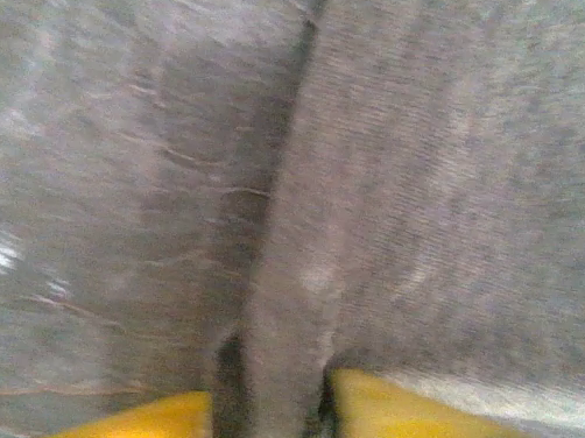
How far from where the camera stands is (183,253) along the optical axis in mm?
85

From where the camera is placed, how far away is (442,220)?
9.1 centimetres

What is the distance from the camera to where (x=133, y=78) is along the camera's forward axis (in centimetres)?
7.6

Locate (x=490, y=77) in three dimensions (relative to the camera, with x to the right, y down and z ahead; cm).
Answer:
(3.6, -2.6, 8.6)

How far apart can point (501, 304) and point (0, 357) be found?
0.330 ft

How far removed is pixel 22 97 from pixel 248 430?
7.6 cm

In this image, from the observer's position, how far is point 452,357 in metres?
0.098

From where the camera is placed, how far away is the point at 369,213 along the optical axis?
88 mm

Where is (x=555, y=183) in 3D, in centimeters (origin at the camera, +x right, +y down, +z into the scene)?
(5.1, -0.7, 9.2)

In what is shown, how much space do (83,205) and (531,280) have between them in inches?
3.52

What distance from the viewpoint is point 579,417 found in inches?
4.20

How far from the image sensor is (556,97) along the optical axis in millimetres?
88

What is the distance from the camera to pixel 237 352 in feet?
0.296

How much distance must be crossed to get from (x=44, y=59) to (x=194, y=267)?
0.044 metres

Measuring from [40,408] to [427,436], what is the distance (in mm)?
73

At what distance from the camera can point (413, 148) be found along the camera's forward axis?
0.284 ft

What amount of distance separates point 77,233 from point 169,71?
33mm

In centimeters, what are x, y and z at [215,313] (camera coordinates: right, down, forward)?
(-1.5, 1.8, 8.8)
